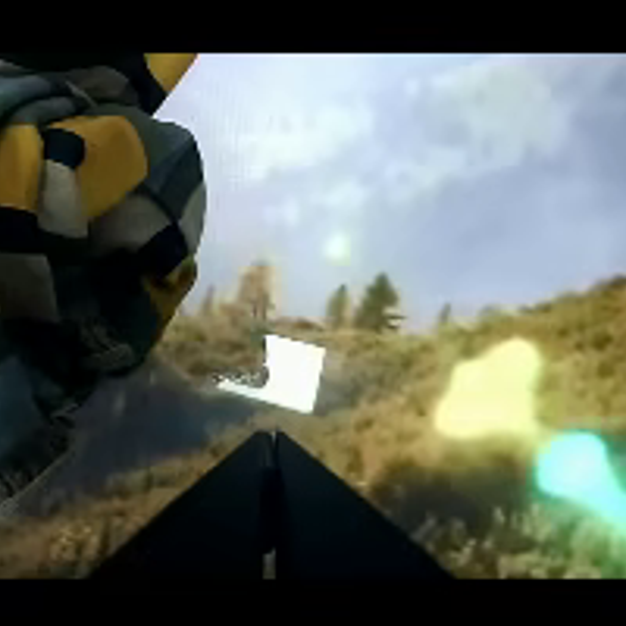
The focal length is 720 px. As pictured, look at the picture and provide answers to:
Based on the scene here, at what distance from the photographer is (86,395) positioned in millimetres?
330

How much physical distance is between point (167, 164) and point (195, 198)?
0.069 feet

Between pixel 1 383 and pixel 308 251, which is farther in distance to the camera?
pixel 308 251

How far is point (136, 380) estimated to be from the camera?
33.6cm

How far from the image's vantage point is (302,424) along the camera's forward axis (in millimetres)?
317

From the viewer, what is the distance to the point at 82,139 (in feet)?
0.892

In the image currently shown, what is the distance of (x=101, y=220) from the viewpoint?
29.9 cm

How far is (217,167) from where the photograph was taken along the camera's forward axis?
0.351 metres

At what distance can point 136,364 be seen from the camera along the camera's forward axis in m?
0.328

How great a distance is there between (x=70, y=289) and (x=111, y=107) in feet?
0.264

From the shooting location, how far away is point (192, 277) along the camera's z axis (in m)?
0.322

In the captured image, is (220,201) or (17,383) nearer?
(17,383)

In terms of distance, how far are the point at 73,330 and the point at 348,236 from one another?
130mm

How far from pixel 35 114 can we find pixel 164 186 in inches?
2.49

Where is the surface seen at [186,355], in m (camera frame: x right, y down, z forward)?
(-0.060, 0.020, 0.334)

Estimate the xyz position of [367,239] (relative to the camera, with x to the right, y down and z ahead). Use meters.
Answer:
(0.025, -0.033, 0.332)

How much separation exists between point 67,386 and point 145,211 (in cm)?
8.5

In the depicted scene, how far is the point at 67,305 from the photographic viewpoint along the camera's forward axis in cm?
29.5

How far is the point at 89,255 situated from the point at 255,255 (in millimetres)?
79

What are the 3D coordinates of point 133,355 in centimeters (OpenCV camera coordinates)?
(-8.1, 1.9, 31.8)
